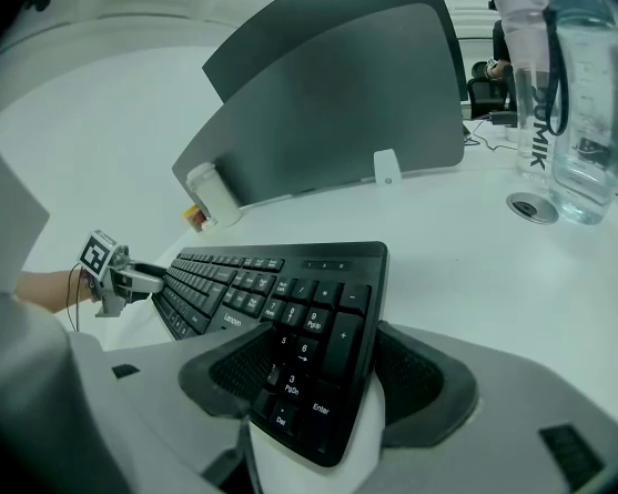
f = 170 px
### So how far away from us is the surface at (x=303, y=211) in this picture? No need to be exact.
31 cm

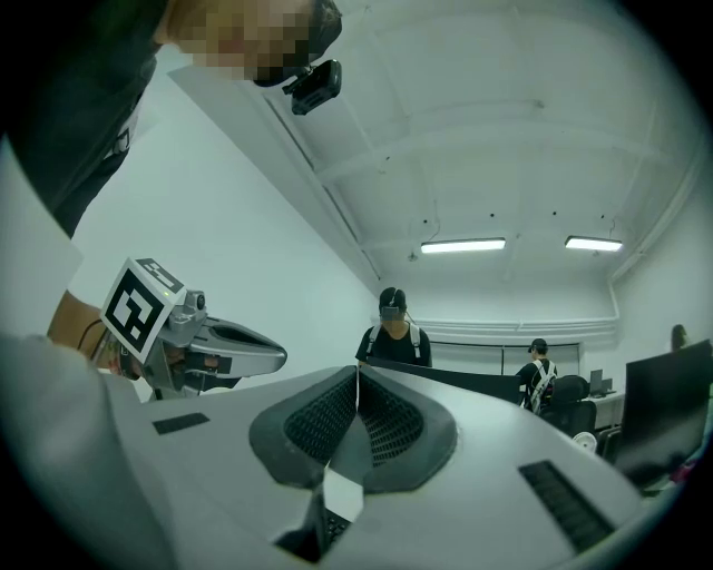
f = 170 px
### So how far away from us is the surface at (x=364, y=222) in this picture? No need to be exact.
301 cm

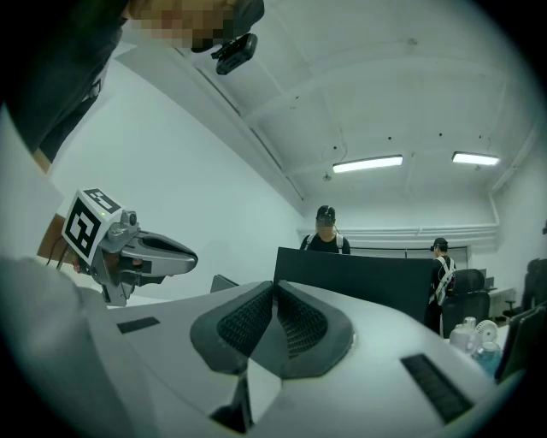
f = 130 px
### So how far away from us is the surface at (x=232, y=117) in this picture? No need to be exact.
190 cm

